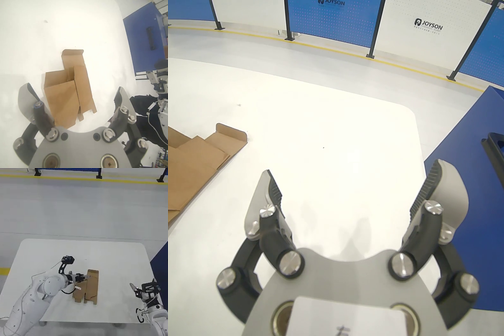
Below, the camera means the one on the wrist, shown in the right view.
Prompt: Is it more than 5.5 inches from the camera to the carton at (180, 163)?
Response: Yes

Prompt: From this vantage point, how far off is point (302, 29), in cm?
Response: It's about 248.9 centimetres away.

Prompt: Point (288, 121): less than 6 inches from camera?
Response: No

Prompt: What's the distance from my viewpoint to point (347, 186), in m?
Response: Point (347, 186) sits about 0.289 metres away.

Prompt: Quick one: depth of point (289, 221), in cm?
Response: 24.2 centimetres, roughly.

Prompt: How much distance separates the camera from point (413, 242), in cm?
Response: I'd estimate 6.5 centimetres.

